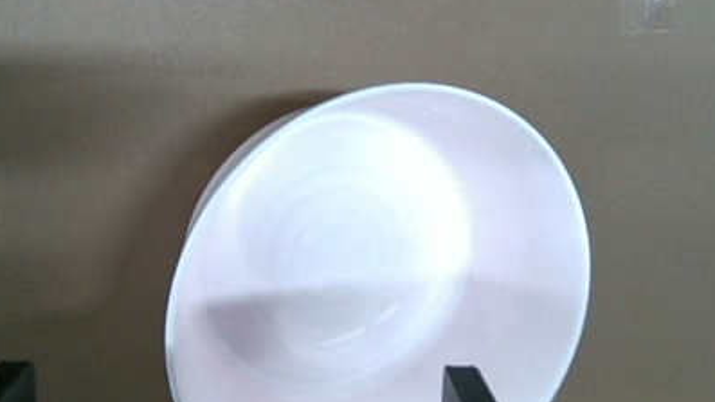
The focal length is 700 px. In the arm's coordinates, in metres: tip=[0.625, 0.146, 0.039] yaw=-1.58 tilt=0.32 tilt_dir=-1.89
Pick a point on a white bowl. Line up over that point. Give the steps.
White bowl: at (393, 235)
Spot straight below the gripper: (205, 303)
Error right in the picture ≈ 0.062 m
Error up in the picture ≈ 0.012 m
Picture right, in the arm's axes = (cos(yaw), sin(yaw)) = (cos(-1.58), sin(-1.58)) = (-0.009, -1.000)
Picture up, in the arm's axes = (-sin(yaw), cos(yaw)) = (1.000, -0.009)
Move = error right × picture right + error up × picture up = 0.062 × (-0.009, -1.000) + 0.012 × (1.000, -0.009) = (0.011, -0.062) m
New position = tip + move = (0.625, 0.146) + (0.011, -0.062) = (0.636, 0.084) m
Length of the move = √(0.011² + (-0.062)²) = 0.063 m
Already lined up (within 0.02 m)? 0.063 ≥ 0.02, so no
